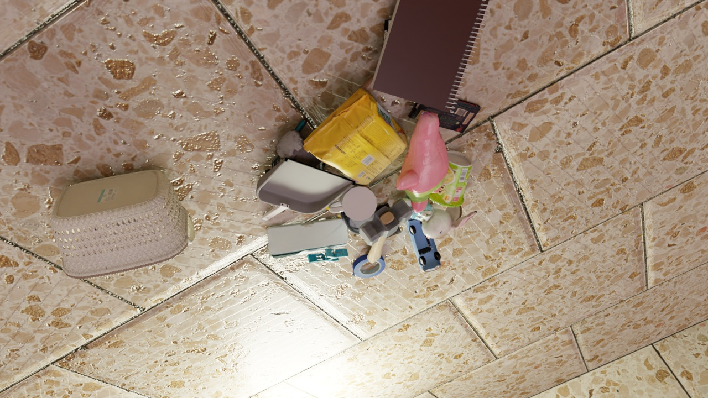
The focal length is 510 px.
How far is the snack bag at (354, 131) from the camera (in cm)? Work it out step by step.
Opposite edges: (321, 161), (380, 105)
True span ≈ 16.3 cm
Span in the image = √((380 − 321)² + (161 − 105)²) = 81 px
Depth = focal length × true span ÷ span in the image = 510 × 16.3 ÷ 81 = 102.6 cm
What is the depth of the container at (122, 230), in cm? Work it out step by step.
Opposite edges: (54, 239), (187, 210)
True span ≈ 26.4 cm
Span in the image = √((187 − 54)² + (239 − 210)²) = 136 px
Depth = focal length × true span ÷ span in the image = 510 × 26.4 ÷ 136 = 99.0 cm
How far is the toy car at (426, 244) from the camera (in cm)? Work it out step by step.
Opposite edges: (413, 219), (433, 270)
True span ≈ 14.4 cm
Span in the image = √((433 − 413)² + (270 − 219)²) = 55 px
Depth = focal length × true span ÷ span in the image = 510 × 14.4 ÷ 55 = 133.5 cm
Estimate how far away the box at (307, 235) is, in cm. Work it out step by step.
Opposite edges: (268, 242), (348, 232)
True span ≈ 20.2 cm
Span in the image = √((348 − 268)² + (242 − 232)²) = 81 px
Depth = focal length × true span ÷ span in the image = 510 × 20.2 ÷ 81 = 127.2 cm
